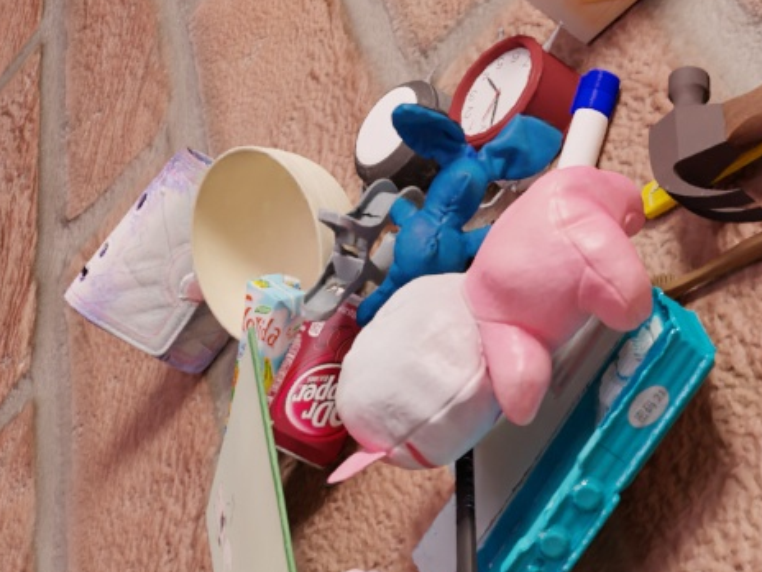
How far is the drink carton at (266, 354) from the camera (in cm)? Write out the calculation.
Endpoints: (280, 274), (266, 418)
Physical size ≈ 10.3 cm
Size in the image = √((280 - 266)² + (418 - 274)²) = 145 px
Focal length ≈ 1510 px
Depth = focal length · physical size / size in the image = 1510 · 10.3 / 145 = 107.3 cm
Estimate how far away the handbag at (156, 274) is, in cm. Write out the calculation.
Endpoints: (211, 158), (88, 320)
Physical size ≈ 16.4 cm
Size in the image = √((211 - 88)² + (320 - 158)²) = 203 px
Depth = focal length · physical size / size in the image = 1510 · 16.4 / 203 = 122.0 cm
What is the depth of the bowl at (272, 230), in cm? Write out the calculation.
Endpoints: (240, 146), (240, 336)
Physical size ≈ 14.2 cm
Size in the image = 336 - 146 = 190 px
Depth = focal length · physical size / size in the image = 1510 · 14.2 / 190 = 112.9 cm
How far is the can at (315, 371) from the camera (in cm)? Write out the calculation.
Endpoints: (342, 302), (325, 469)
Physical size ≈ 11.5 cm
Size in the image = √((342 - 325)² + (469 - 302)²) = 168 px
Depth = focal length · physical size / size in the image = 1510 · 11.5 / 168 = 103.4 cm
